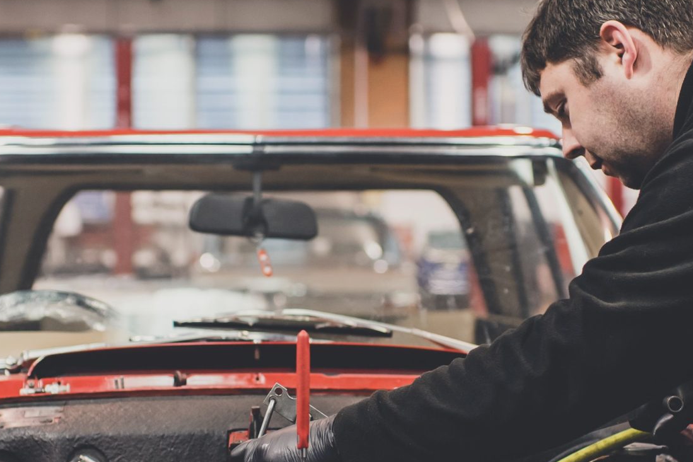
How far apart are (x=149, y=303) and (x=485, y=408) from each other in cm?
183

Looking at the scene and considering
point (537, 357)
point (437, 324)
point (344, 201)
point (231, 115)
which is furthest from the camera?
point (231, 115)

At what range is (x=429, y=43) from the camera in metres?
14.7

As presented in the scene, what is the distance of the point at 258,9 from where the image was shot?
567 inches

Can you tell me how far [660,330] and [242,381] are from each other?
0.95 meters

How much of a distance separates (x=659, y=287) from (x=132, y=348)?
1.12m

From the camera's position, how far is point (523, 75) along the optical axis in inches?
73.0

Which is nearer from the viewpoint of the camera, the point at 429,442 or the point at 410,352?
the point at 429,442

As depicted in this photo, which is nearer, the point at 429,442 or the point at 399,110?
the point at 429,442

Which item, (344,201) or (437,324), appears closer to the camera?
(437,324)

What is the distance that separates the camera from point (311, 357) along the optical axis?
212 centimetres

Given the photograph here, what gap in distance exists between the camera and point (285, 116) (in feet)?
47.6

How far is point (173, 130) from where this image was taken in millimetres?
2614

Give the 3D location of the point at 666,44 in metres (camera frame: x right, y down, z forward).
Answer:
(0.51, -0.30, 1.65)

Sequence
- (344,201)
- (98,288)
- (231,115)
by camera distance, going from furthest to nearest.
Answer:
(231,115) > (344,201) > (98,288)

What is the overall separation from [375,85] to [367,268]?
805 centimetres

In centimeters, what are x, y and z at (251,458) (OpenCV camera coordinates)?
(-15, 36, 156)

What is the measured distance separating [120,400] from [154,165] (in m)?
0.79

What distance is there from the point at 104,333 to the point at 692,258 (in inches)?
58.3

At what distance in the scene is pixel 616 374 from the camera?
4.39 ft

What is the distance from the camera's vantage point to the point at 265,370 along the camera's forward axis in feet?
6.84

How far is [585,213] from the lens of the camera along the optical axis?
8.40ft

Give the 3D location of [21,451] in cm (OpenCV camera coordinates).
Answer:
(-62, 42, 184)
